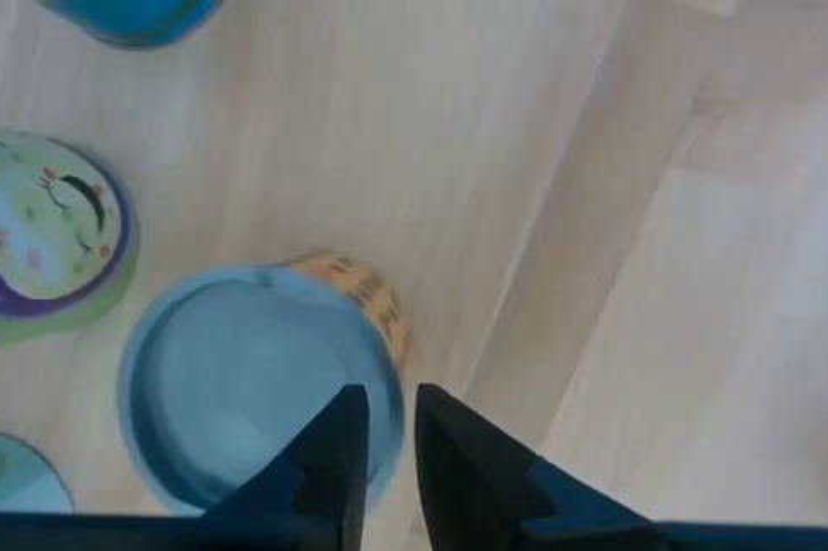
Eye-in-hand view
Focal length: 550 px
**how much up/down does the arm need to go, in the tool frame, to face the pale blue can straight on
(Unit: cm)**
7.8 centimetres up

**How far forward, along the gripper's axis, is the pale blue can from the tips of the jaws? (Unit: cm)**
around 7.4 centimetres

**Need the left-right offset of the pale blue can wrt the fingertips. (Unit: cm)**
7.3 centimetres to the left

